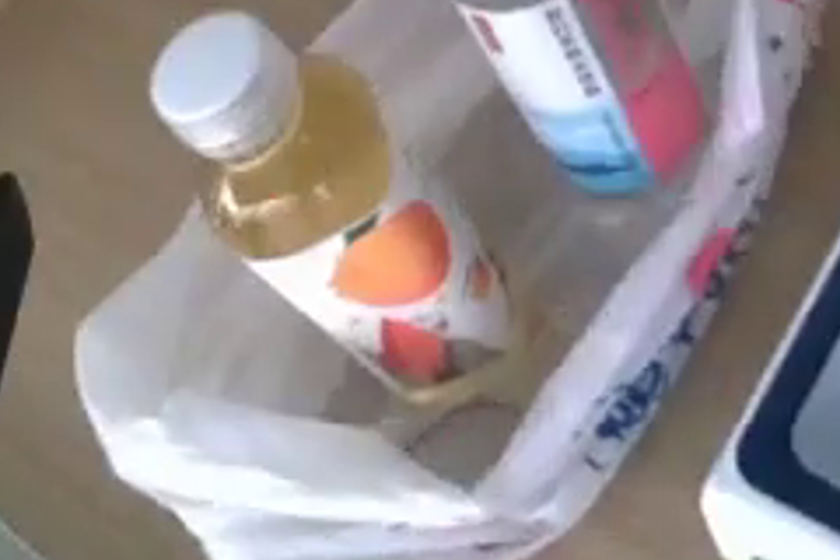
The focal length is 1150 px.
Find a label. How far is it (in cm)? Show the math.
Position in the image: (400, 281)
Opposite edges: (337, 338), (477, 239)
Span in the image = √((477 - 337)² + (338 - 239)²) = 171 px
Physical span ≈ 5.9 cm
Distance = focal length · physical span / span in the image = 1150 · 5.9 / 171 = 39.7 cm
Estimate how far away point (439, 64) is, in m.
0.491
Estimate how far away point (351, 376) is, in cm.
46.5
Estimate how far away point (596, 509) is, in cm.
40.6
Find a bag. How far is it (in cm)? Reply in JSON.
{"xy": [355, 509], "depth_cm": 36.0}
